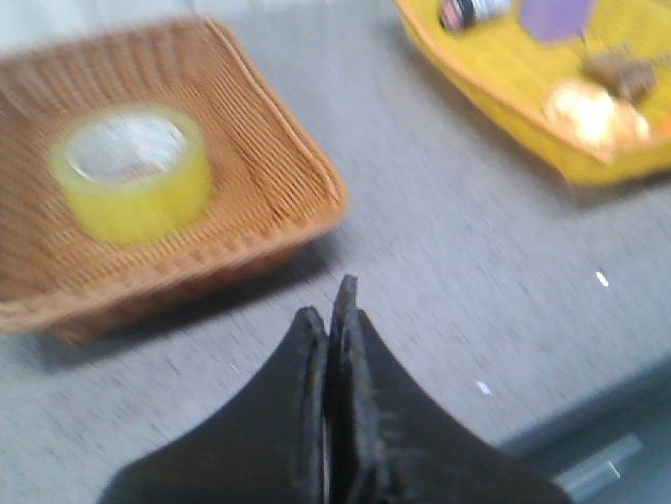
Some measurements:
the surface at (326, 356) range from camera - 4.2 inches
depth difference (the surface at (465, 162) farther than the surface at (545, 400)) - 6.5 inches
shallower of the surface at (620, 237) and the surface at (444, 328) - the surface at (444, 328)
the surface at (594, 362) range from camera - 13.5 inches
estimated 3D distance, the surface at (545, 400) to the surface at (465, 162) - 9.5 inches
